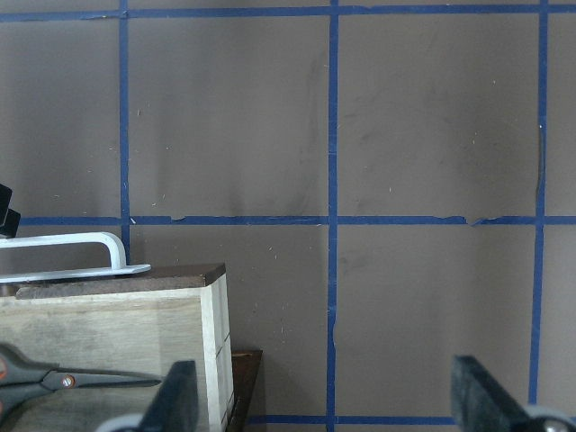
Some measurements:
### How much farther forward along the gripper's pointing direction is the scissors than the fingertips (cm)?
17.7

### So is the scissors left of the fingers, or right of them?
left

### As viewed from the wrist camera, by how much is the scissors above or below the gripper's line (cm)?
down 9.8

